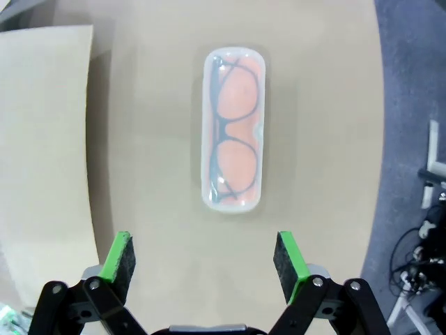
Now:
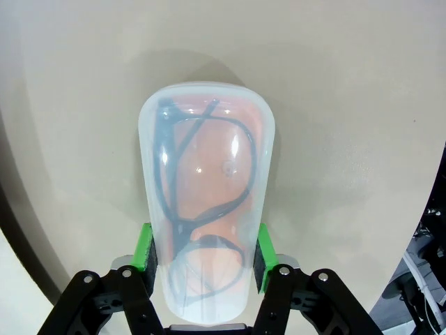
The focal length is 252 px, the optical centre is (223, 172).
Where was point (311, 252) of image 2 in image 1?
[301, 177]
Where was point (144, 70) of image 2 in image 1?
[211, 49]
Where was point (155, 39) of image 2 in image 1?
[219, 36]
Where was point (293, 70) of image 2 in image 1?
[282, 56]
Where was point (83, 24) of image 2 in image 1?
[183, 24]
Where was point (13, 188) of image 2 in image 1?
[101, 112]
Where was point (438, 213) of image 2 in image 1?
[441, 262]
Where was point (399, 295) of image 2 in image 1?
out of view
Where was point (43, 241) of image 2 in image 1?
[106, 157]
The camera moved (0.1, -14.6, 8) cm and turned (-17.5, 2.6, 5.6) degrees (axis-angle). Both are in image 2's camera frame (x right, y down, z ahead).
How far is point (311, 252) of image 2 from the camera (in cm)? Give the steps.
In image 1: (301, 177)
Lens distortion: too large to triangulate
Estimated depth ~ 18.1 cm
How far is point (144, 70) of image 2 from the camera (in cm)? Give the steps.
In image 1: (211, 49)
Lens distortion: too large to triangulate
Estimated depth ~ 11.8 cm
